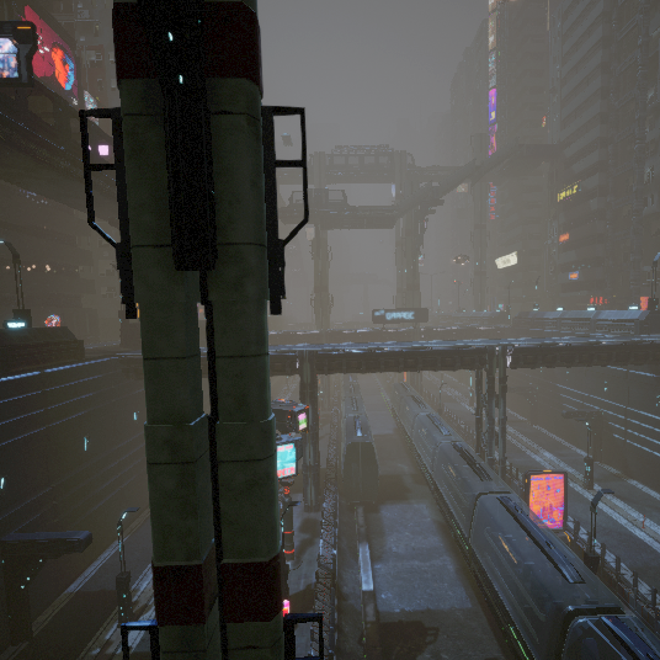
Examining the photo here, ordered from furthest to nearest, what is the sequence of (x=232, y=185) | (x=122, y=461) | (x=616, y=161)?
(x=616, y=161)
(x=122, y=461)
(x=232, y=185)

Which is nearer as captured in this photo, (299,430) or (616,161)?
(299,430)

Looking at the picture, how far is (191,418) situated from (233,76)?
5496 millimetres

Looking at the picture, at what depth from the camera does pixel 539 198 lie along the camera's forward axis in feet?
246

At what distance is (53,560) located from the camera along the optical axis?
21.0m

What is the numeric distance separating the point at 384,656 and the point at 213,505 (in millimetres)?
15868

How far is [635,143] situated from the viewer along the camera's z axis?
4455cm

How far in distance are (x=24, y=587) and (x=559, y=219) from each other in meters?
69.5

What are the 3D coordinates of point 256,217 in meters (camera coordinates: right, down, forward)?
(-1.18, -1.82, 6.60)

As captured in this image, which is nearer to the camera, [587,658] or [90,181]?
[90,181]

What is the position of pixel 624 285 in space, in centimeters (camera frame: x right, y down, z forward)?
(3802, -569, 4890)

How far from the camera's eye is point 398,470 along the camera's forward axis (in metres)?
37.8

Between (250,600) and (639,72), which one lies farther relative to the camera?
(639,72)

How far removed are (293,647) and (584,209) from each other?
6188cm

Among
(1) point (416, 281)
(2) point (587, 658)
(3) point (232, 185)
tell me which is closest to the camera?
(3) point (232, 185)

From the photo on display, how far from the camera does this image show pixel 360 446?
29.4 metres

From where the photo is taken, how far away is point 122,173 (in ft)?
22.4

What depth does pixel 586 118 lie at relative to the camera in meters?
52.2

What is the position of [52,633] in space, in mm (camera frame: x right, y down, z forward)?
(-12850, 14146, 18443)

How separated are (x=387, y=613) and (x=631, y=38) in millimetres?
67536

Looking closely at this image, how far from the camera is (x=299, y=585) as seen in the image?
67.7 feet

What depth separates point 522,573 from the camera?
1506cm

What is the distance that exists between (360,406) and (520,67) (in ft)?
246
